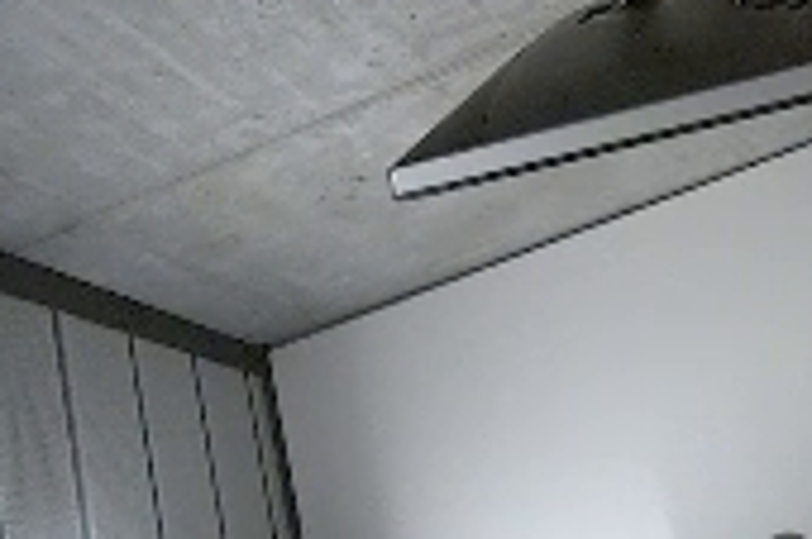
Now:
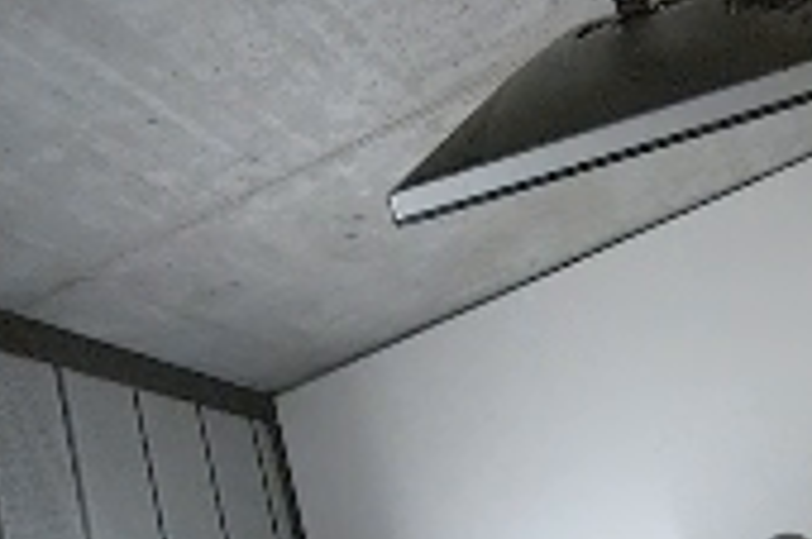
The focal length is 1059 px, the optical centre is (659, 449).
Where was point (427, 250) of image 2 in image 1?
[428, 214]
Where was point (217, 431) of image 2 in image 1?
[211, 384]
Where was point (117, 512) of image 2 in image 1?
[109, 467]
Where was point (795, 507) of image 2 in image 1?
[784, 495]
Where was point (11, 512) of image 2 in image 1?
[5, 460]
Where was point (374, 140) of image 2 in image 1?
[379, 102]
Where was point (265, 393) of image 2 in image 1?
[259, 347]
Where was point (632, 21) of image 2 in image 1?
[640, 7]
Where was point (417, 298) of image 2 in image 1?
[416, 261]
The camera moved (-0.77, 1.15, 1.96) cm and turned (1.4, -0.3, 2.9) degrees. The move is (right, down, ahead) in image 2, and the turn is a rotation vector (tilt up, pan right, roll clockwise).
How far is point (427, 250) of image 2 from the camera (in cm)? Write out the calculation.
In image 1: (428, 214)
Lens distortion: small, but non-square pixels can throw off triangulation
Estimated depth ≈ 222.6 cm
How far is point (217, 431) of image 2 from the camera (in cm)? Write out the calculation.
In image 1: (211, 384)
Lens distortion: small
Without the rotation = (211, 384) rotated by (-1.4, 0.3, -2.9) degrees = (216, 433)
Disparity in y = 433 − 431 = 2 px, too small to triangulate
Estimated depth ≈ 239.8 cm
